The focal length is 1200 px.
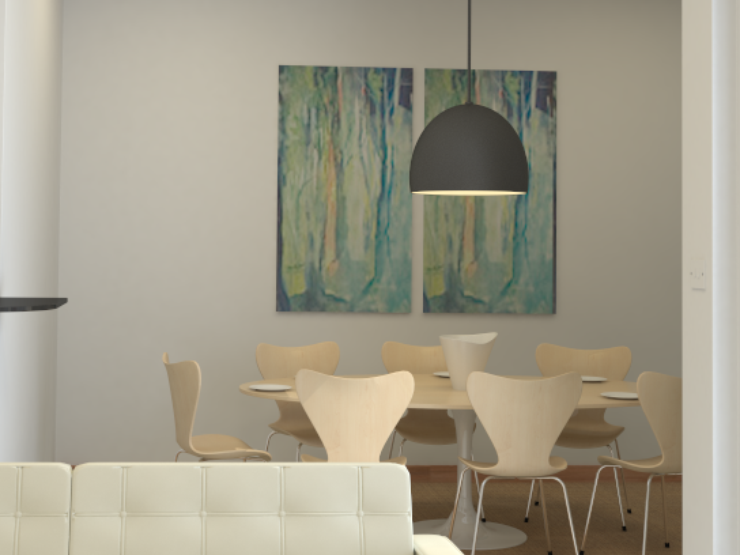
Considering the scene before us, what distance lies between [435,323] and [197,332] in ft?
4.79

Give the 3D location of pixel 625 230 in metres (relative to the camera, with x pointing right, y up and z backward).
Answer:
(1.58, 0.30, -7.68)

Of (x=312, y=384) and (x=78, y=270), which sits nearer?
(x=312, y=384)

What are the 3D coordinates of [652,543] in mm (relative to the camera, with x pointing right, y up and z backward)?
(1367, -1292, -6149)

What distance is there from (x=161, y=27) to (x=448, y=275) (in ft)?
7.61

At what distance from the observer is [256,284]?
7311 mm

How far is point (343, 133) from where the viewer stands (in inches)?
289

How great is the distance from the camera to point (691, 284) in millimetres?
4612

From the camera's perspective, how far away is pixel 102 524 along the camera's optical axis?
2.72 metres

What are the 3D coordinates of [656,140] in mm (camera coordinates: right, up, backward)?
(1781, 860, -7695)

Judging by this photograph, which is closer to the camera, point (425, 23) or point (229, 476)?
point (229, 476)

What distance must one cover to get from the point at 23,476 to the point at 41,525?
4.6 inches

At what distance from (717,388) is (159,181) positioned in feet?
12.6

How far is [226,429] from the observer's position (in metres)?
7.31

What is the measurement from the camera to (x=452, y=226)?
748 centimetres

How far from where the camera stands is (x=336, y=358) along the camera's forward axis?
6.73 metres

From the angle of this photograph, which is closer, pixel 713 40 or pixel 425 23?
pixel 713 40

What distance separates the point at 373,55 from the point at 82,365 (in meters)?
2.59

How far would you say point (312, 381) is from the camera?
5221 mm

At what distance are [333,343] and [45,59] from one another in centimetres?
221

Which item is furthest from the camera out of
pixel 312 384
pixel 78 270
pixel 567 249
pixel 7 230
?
pixel 567 249

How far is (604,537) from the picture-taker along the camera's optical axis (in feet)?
20.4

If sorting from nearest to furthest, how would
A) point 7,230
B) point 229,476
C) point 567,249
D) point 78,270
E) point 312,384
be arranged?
point 229,476
point 7,230
point 312,384
point 78,270
point 567,249
